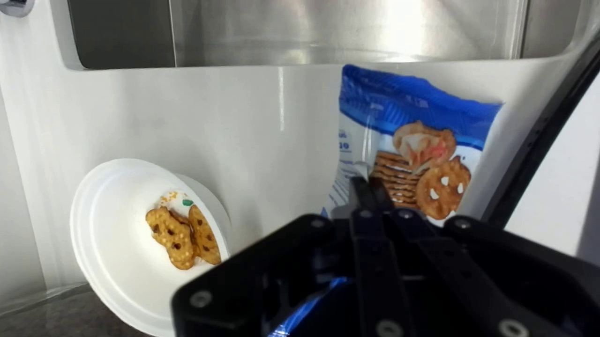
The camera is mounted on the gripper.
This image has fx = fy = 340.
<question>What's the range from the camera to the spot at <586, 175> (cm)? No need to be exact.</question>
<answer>21 centimeters</answer>
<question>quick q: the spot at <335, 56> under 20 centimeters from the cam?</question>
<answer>no</answer>
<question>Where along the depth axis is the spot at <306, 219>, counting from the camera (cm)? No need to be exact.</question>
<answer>12 centimeters</answer>
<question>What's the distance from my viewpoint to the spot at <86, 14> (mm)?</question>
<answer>354 millimeters</answer>
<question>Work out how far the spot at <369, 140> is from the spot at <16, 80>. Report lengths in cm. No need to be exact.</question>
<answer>39 centimeters</answer>
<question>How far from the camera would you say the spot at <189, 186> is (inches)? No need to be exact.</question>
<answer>10 inches</answer>
